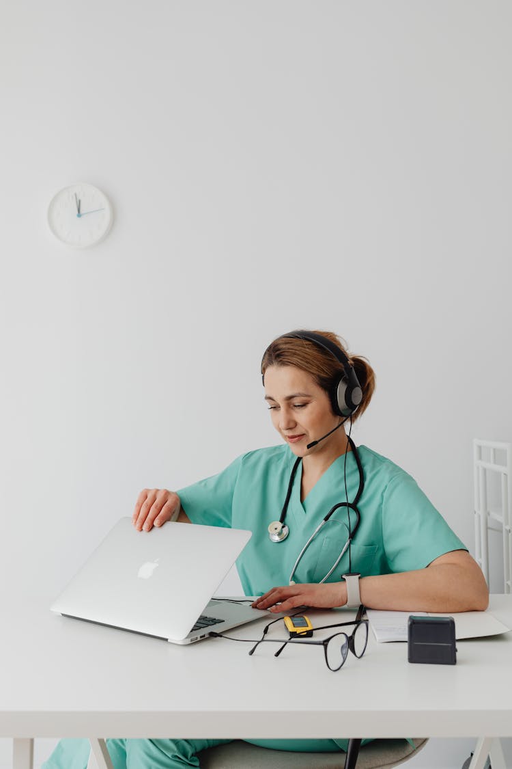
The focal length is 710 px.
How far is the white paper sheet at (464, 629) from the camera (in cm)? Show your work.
Edges: (370, 626), (508, 628)
Actual size ≈ 19.7 cm
Size in pixels = √((508 - 370)² + (628 - 626)²) = 138 px
Distance from the camera = focal length · actual size / size in pixels = 710 · 19.7 / 138 = 101.4 cm
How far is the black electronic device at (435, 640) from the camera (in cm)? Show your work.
Edges: (407, 640), (456, 640)
Actual size ≈ 6.0 cm
Size in pixels = 456 - 407 = 49 px
Distance from the camera = focal length · actual size / size in pixels = 710 · 6.0 / 49 = 86.9 cm
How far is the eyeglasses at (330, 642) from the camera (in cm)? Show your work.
Edges: (248, 652), (368, 637)
Actual size ≈ 15.8 cm
Size in pixels = √((368 - 248)² + (652 - 637)²) = 121 px
Distance from the camera = focal length · actual size / size in pixels = 710 · 15.8 / 121 = 92.7 cm
